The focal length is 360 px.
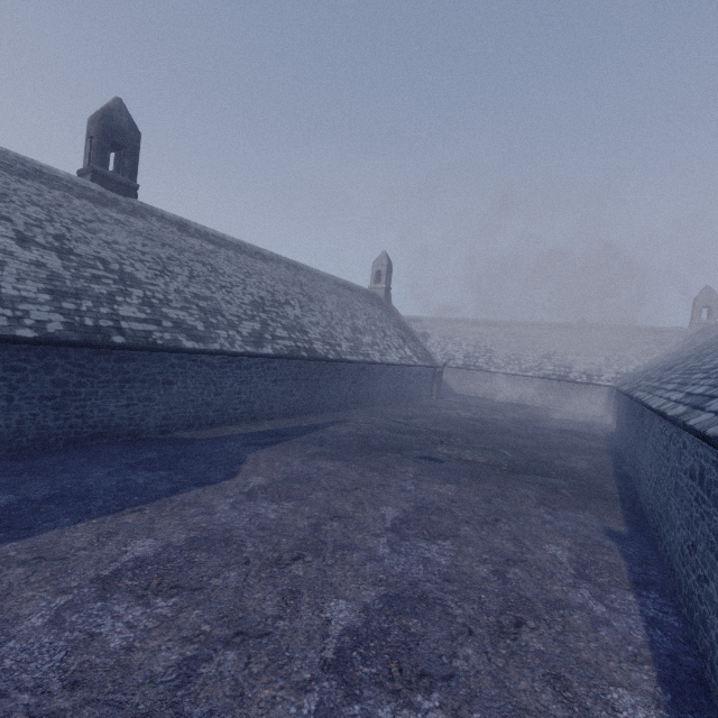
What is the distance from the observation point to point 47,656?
366 centimetres

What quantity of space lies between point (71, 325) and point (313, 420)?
9.80m

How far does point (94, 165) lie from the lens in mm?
14875

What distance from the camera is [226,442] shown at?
1170cm

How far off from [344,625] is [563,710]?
8.03 ft

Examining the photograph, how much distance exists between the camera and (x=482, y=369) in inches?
1500

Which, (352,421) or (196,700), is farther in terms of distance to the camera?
(352,421)

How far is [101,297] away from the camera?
35.9 feet

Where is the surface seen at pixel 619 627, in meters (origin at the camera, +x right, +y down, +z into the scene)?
(3.66, 3.77, 5.04)

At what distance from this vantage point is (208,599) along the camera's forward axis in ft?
15.4

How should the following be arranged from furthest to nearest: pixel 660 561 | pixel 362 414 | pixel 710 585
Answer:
1. pixel 362 414
2. pixel 660 561
3. pixel 710 585

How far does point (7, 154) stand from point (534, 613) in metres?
19.8

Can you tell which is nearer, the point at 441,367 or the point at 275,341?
the point at 275,341

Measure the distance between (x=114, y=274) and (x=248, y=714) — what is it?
510 inches

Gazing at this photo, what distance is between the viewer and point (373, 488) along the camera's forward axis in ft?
30.1

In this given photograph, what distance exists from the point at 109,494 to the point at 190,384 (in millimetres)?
5480

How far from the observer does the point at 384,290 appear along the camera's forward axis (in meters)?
33.6

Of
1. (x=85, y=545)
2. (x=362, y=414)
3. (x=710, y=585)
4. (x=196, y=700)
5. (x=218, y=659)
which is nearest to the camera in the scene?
(x=196, y=700)

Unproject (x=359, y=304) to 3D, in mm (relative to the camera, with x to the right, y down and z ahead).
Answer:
(44, -4227, 27891)

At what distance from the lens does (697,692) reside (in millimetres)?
4109

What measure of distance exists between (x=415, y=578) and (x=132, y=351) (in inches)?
391

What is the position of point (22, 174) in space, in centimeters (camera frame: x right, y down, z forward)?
(-1185, -651, 1266)

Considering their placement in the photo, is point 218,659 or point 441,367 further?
point 441,367
